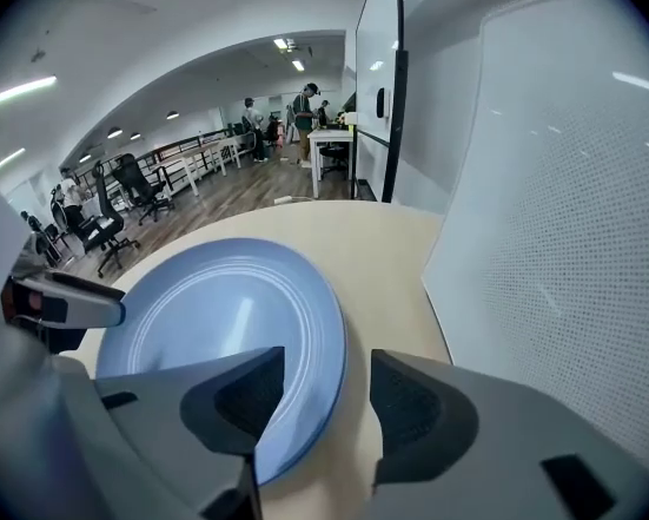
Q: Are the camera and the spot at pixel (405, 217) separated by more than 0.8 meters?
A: No.
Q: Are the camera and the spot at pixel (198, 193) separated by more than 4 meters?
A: No.
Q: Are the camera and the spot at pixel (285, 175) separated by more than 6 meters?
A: No.
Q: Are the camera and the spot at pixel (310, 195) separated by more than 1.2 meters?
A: Yes.
